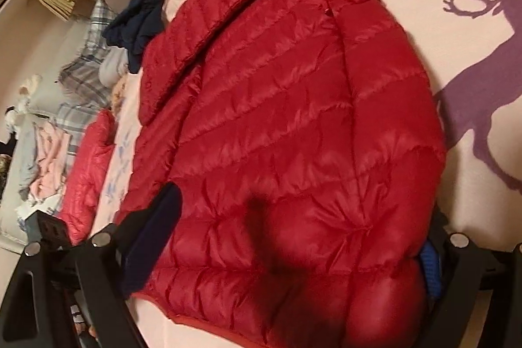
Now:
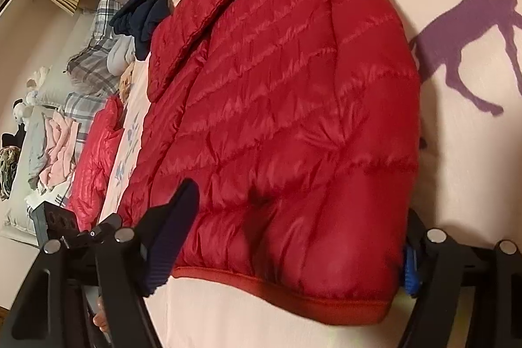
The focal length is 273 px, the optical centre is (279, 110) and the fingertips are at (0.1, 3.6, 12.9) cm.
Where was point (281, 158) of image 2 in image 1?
[290, 232]
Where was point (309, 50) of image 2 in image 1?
[319, 102]
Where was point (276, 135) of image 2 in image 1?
[282, 200]
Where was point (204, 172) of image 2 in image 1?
[201, 225]
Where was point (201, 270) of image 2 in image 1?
[203, 323]
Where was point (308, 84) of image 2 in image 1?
[320, 146]
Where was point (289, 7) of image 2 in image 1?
[293, 41]
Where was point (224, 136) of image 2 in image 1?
[221, 187]
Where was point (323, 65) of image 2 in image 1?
[337, 125]
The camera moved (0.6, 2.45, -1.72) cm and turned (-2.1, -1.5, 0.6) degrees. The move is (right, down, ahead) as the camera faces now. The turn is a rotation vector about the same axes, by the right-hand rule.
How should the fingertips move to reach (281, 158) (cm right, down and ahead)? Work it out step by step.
Match in image 1: (290, 232)
Lens distortion: too large to triangulate
Estimated depth: about 12.4 cm
Right of the camera = (x - centre x) * depth / focal length = (281 - 279) * 12.4 / 273 = 0.1 cm
Down from the camera = (y - centre y) * depth / focal length = (158 - 110) * 12.4 / 273 = 2.2 cm
From the fingertips = (right, down, depth) - fingertips = (0.1, 2.2, 12.4) - (0.1, 3.6, 12.9) = (0.0, -1.4, -0.5) cm
Between the fingers? maybe
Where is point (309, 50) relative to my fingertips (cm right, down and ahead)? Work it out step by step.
Match in image 1: (319, 102)
Lens distortion: small
With the camera's turn undone = (319, 102) rotated by (2.1, 1.5, -0.6) degrees = (326, 91)
Disparity in y = 91 - 50 = 41 px
Pixels from centre = 91 - 110 = -19 px
Depth = (focal length * move down - pixels from centre * move ahead) / disparity = (273 * 2.45 - (-19) * (-1.72)) / 41 = (668.85 - 32.68) / 41 = 636.17 / 41 = 15.5 cm
Right of the camera = (x - centre x) * depth / focal length = (309 - 279) * 15.5 / 273 = 1.7 cm
Down from the camera = (y - centre y) * depth / focal length = (50 - 110) * 15.5 / 273 = -3.4 cm
From the fingertips = (right, down, depth) - fingertips = (1.7, -3.4, 15.5) - (0.1, 3.6, 12.9) = (1.6, -7.0, 2.6) cm
Between the fingers? no
